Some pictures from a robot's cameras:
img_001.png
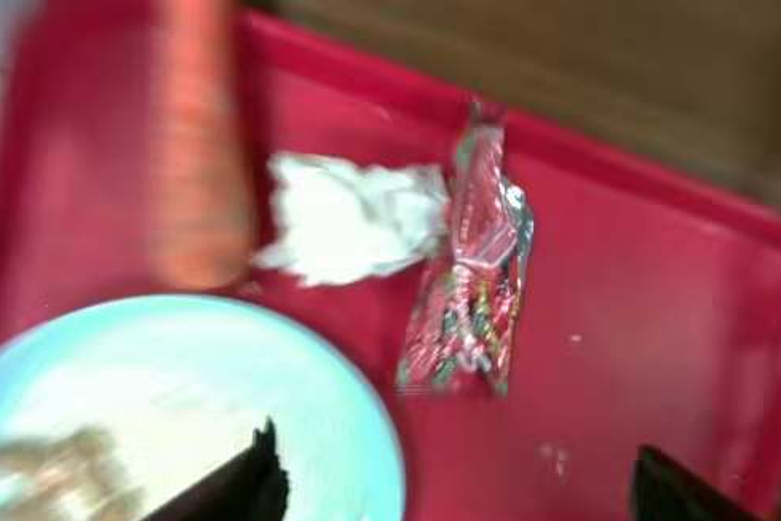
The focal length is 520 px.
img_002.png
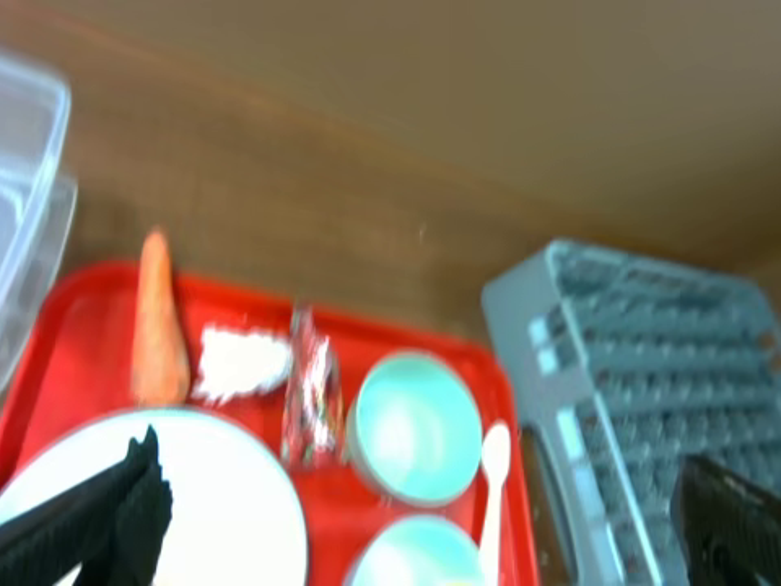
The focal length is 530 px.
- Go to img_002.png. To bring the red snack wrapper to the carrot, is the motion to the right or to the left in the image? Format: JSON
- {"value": "left"}
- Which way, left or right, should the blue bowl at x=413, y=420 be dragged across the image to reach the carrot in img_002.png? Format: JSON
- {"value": "left"}
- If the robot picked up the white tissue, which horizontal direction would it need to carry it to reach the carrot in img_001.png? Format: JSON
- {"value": "left"}
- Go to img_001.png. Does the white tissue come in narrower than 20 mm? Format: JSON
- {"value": false}
